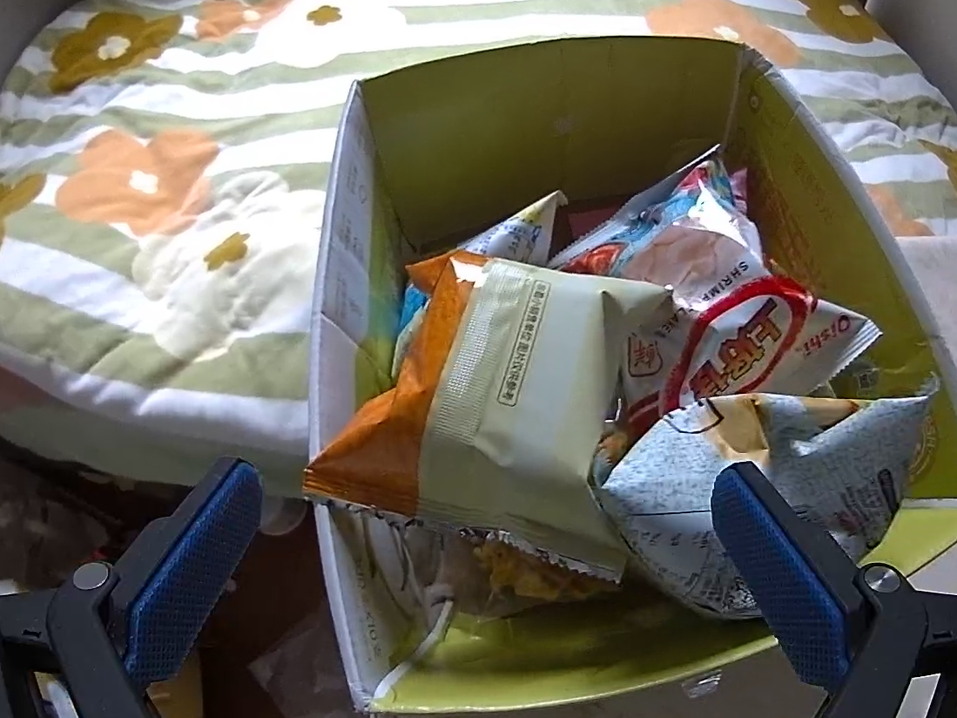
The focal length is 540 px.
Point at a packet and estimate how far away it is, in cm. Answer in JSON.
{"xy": [486, 432], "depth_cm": 14.5}
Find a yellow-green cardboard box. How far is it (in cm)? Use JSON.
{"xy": [442, 149], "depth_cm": 31.1}
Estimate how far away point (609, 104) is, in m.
0.315
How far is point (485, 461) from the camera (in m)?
0.145
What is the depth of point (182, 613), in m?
0.068
